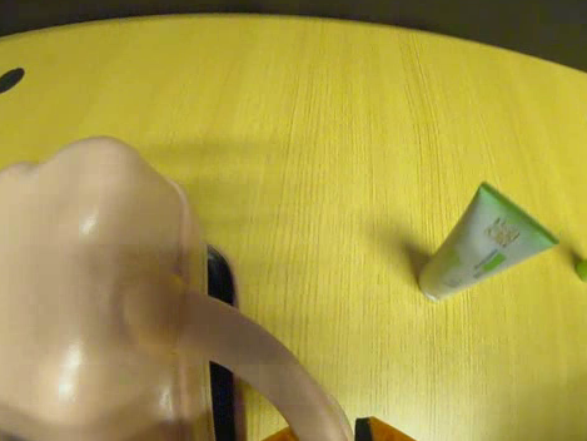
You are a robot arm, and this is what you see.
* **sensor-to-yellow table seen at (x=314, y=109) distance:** 40 centimetres.
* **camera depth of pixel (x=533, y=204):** 35 centimetres.
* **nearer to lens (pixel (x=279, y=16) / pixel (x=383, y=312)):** Pixel (x=383, y=312).
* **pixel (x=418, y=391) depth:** 28 centimetres.
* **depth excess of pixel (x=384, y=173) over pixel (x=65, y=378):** 24 centimetres.
